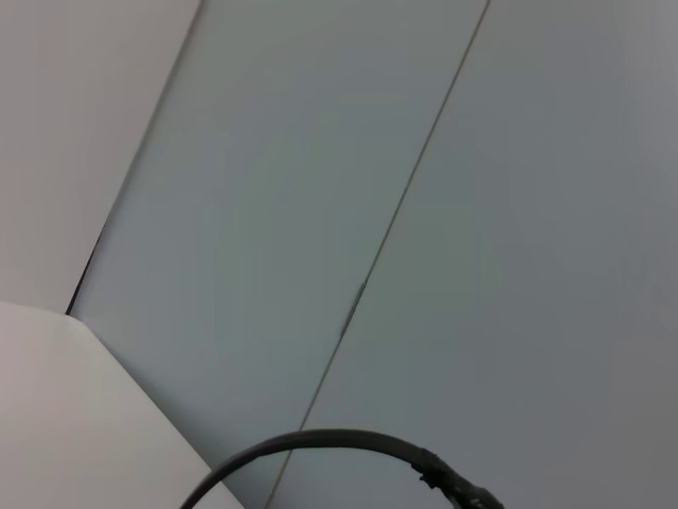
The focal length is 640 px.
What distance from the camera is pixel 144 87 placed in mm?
738

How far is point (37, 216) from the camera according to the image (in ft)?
2.347

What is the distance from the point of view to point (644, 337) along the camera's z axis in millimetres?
371

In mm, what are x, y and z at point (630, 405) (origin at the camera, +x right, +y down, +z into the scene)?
(161, 85, 367)

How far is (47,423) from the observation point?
51.0 centimetres

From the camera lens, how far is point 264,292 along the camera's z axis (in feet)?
1.943

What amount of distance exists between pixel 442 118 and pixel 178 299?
332 mm

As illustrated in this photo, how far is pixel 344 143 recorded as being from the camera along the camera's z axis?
22.33 inches

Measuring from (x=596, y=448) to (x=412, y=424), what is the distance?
13.3 cm

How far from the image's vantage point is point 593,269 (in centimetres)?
40.1

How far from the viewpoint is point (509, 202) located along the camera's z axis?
45.4 centimetres

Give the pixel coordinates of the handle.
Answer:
(317, 439)

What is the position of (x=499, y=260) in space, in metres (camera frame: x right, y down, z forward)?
(0.107, 0.003, 0.448)

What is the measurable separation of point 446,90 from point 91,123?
0.414 meters

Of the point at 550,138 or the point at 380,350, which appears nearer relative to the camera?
the point at 550,138

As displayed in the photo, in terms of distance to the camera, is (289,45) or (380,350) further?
(289,45)

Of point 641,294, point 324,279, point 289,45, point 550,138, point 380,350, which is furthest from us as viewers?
point 289,45

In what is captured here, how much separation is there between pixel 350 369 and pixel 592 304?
0.199m
